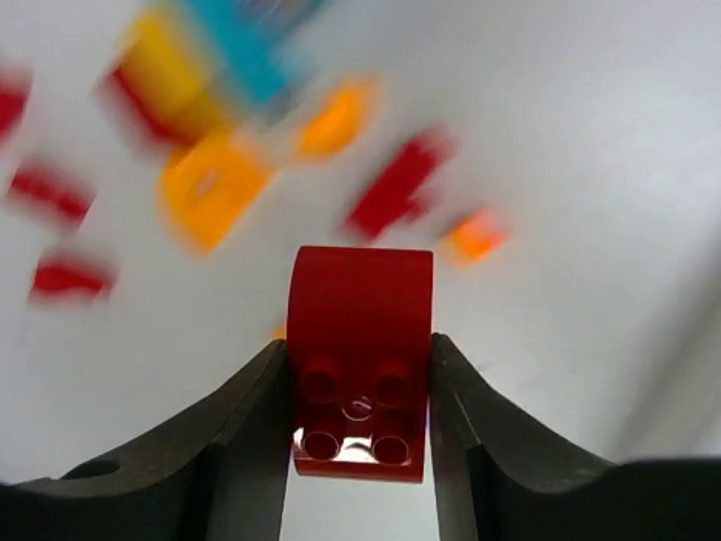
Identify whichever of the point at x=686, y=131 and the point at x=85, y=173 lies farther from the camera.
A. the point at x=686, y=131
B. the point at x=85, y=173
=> B
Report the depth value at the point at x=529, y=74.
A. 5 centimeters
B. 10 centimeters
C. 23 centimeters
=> C
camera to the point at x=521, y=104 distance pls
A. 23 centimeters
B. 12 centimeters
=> A
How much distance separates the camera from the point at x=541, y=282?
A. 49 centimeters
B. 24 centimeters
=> B
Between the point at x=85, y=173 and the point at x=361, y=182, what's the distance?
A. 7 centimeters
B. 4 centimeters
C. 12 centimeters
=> C
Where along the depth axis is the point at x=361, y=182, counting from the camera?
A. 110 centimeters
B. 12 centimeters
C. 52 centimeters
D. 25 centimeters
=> D
